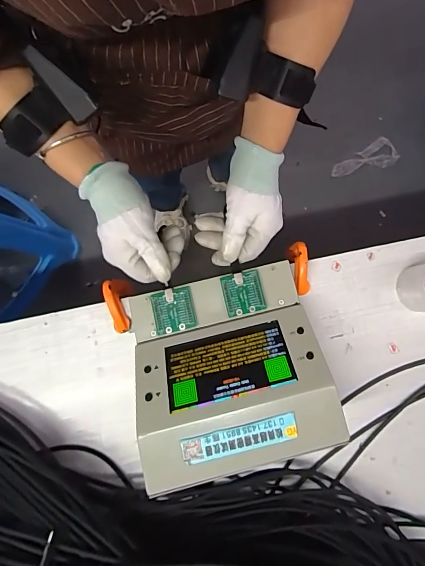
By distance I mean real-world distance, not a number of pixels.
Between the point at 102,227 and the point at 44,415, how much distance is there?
0.21 m

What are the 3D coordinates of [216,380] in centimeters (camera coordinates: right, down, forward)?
(0.5, 8.3, 34.2)

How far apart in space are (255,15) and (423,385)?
0.40 m

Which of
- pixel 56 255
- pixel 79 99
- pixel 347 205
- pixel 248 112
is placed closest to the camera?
pixel 79 99

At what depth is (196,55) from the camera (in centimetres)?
37.3

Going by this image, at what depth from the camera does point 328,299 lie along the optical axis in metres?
0.40

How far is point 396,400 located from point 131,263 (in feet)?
1.01

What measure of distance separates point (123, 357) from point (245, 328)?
137 millimetres

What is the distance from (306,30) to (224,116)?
0.724ft

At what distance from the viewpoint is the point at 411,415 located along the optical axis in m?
0.40

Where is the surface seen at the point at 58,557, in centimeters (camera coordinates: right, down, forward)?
(-12.0, 21.3, 33.2)

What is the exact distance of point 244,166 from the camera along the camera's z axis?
339 mm

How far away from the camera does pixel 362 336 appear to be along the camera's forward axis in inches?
15.69

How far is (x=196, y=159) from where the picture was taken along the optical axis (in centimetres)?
68.8

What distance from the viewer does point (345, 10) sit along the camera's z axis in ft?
0.90

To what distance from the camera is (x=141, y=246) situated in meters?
0.36

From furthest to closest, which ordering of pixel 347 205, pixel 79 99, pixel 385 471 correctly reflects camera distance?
pixel 347 205, pixel 385 471, pixel 79 99

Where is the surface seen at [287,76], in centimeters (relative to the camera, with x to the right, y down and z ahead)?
(6.5, -17.8, 29.4)

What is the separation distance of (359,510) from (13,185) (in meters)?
1.23

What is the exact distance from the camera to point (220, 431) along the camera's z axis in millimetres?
321

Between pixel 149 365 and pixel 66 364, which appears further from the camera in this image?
pixel 66 364

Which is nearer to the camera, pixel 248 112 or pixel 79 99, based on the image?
pixel 79 99
